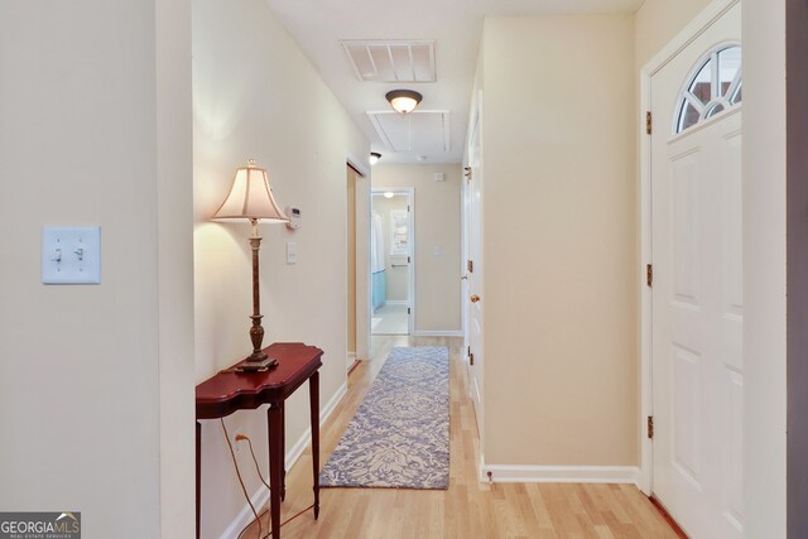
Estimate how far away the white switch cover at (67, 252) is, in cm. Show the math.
Edge pixels: (41, 255), (100, 255)
Actual span ≈ 11.7 cm
Span in pixels = 100 − 41 = 59 px
Focal length ≈ 410 px
Depth = focal length × actual span / span in pixels = 410 × 11.7 / 59 = 81.3 cm
